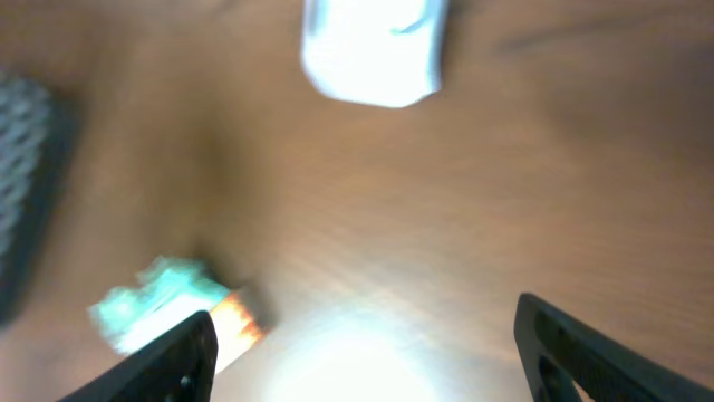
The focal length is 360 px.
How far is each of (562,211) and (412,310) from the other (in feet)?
0.46

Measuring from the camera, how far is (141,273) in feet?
1.38

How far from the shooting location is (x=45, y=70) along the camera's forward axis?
52.0 cm

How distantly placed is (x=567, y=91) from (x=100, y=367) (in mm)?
571

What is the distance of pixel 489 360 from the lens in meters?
0.28

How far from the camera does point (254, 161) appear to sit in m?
0.37

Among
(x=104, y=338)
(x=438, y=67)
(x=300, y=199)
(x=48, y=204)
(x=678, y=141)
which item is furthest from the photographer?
(x=48, y=204)

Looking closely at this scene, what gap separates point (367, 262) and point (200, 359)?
0.24 metres

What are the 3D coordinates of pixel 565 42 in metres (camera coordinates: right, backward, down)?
(0.164, -0.279, -0.122)

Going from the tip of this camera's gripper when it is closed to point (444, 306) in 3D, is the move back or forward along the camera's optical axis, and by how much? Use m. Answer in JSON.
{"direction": "forward", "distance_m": 0.200}

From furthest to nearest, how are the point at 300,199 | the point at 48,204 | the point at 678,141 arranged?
1. the point at 48,204
2. the point at 300,199
3. the point at 678,141

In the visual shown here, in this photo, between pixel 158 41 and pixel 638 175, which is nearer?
pixel 638 175

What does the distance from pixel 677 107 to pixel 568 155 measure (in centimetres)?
7.4

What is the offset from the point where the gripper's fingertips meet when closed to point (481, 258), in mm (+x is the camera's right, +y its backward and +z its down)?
(102, -193, 12)

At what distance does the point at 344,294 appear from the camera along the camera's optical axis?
0.33 meters

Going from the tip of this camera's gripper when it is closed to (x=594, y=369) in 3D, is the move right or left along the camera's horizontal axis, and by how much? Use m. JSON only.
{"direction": "right", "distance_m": 0.042}

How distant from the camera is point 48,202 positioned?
0.47 metres

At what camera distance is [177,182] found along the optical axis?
16.15 inches

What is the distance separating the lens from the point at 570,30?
0.28m

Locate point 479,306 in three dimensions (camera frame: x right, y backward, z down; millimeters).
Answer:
(99, -286, 85)

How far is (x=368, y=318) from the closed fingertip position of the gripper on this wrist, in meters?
0.23

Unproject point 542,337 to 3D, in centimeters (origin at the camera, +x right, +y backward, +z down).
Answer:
(4.1, -7.8, 3.0)

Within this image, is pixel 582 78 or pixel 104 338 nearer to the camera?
pixel 582 78

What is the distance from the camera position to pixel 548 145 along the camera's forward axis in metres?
0.28

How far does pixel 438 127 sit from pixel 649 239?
171 mm

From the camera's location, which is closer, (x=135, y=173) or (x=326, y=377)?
(x=326, y=377)

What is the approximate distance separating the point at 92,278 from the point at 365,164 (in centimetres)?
38.1
